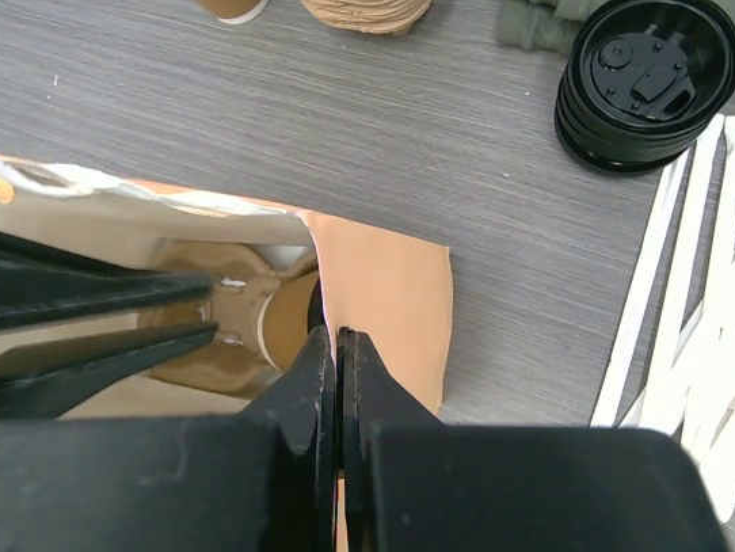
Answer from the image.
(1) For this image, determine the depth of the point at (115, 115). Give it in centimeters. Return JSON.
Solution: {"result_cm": 48.3}
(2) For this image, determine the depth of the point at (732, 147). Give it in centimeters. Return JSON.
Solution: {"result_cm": 34.9}
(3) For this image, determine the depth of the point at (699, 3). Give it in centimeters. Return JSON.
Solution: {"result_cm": 30.4}
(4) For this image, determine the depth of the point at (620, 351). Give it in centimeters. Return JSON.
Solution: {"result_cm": 34.7}
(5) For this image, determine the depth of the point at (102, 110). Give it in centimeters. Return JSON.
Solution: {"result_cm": 48.8}
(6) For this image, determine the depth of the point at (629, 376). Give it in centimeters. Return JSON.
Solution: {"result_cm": 34.4}
